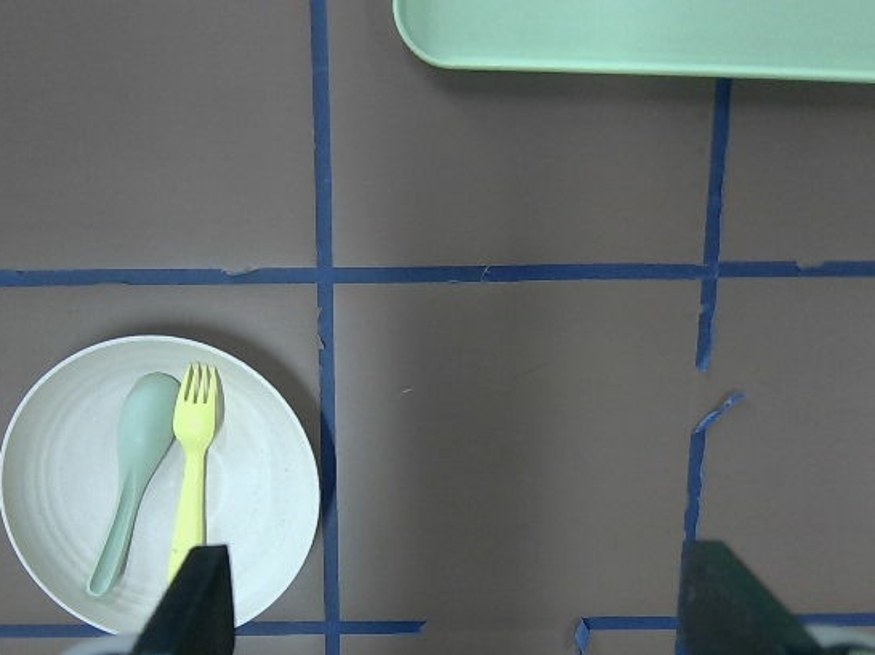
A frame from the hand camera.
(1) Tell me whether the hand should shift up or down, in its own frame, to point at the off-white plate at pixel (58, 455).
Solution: down
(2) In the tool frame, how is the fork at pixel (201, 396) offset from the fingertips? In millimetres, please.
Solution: left by 142 millimetres, then down by 34 millimetres, then forward by 303 millimetres
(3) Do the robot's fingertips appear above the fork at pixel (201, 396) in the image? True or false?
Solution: false
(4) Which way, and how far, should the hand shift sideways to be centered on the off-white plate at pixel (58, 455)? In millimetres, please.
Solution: left by 238 millimetres
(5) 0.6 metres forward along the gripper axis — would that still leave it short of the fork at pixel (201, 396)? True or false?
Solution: false
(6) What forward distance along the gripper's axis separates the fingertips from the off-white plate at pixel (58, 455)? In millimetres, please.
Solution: 307 millimetres
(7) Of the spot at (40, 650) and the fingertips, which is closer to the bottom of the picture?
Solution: the spot at (40, 650)
